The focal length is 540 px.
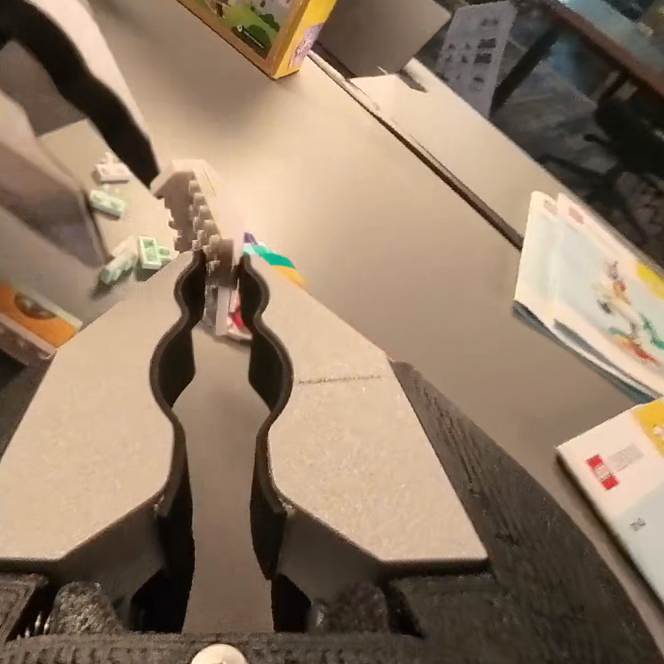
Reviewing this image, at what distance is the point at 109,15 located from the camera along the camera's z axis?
12.70 inches

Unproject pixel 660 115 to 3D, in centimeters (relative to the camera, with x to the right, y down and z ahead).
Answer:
(133.0, -94.1, 257.6)

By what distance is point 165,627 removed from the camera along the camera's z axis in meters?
0.149

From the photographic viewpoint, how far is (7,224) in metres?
0.192

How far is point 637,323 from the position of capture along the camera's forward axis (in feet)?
1.416

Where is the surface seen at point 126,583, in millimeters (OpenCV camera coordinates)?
(-28, 33, 69)

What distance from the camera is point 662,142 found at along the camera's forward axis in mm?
2527

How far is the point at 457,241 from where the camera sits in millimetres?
378

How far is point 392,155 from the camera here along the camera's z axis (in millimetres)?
410

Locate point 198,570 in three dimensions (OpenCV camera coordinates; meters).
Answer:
(-0.043, 0.072, 0.163)

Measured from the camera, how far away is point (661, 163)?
257.5 cm

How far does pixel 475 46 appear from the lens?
2.233 metres
